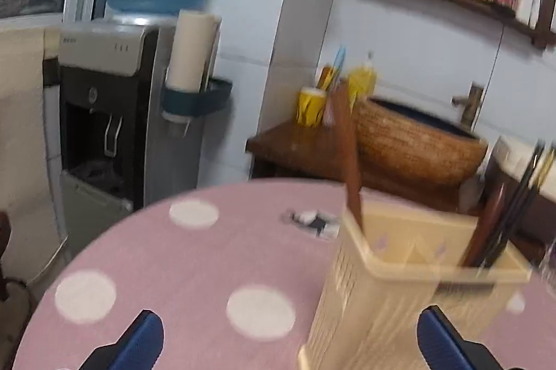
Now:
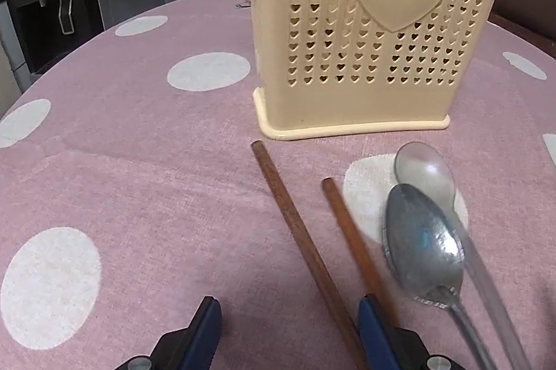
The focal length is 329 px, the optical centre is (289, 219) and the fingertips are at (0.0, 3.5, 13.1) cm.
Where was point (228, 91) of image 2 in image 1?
[279, 344]
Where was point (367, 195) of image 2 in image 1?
out of view
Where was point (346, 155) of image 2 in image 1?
out of view
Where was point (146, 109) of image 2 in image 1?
[213, 343]
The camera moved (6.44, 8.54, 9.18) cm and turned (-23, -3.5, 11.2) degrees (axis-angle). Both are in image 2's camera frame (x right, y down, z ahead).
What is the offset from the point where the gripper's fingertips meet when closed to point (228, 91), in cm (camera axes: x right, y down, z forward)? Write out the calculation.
Same point in image 1: (279, 344)
Lens distortion: too large to triangulate
Depth by eye ≈ 22.5 cm
Right of the camera ≈ -4.5 cm
Down from the camera ≈ -9.4 cm
From the fingertips = (right, down, depth) − fingertips = (-4.5, -9.4, 22.5) − (0.0, 3.5, 13.1) = (-4.5, -12.9, 9.4) cm
Would the fingertips close on that exact spot? no
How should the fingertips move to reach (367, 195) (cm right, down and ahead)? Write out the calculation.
Same point in image 1: out of view, so can't triangulate
Depth by eye ≈ 16.6 cm
Right of the camera = (x − centre x) × depth ÷ focal length = (367 − 289) × 16.6 ÷ 329 = 3.9 cm
Down from the camera = (y − centre y) × depth ÷ focal length = (195 − 219) × 16.6 ÷ 329 = -1.2 cm
From the fingertips = (right, down, depth) − fingertips = (3.9, -1.2, 16.6) − (0.0, 3.5, 13.1) = (3.9, -4.7, 3.5) cm
Would the fingertips close on that exact spot? no
